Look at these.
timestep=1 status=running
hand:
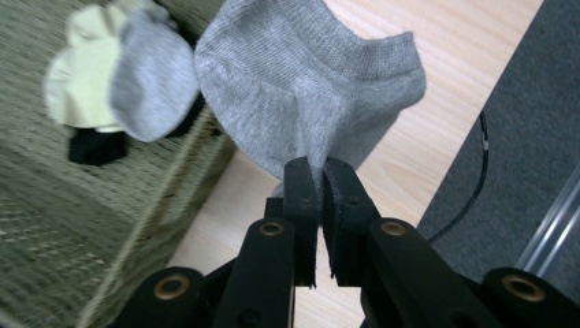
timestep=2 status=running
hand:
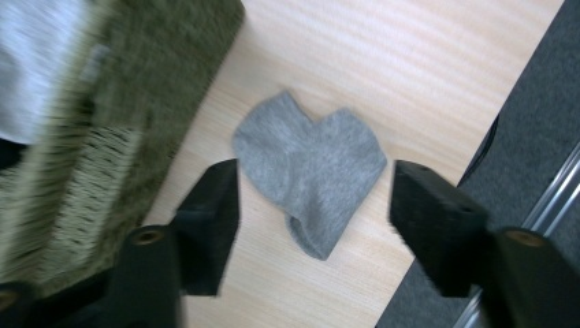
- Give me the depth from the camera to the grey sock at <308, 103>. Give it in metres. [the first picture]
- Approximately 0.124 m
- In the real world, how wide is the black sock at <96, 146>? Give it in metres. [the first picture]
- Approximately 0.030 m
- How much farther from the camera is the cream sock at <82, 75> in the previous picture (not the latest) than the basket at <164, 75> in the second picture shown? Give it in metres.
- 0.127 m
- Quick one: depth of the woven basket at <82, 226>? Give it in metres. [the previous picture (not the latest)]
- Approximately 0.296 m
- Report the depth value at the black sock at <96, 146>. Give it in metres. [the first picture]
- Approximately 0.261 m
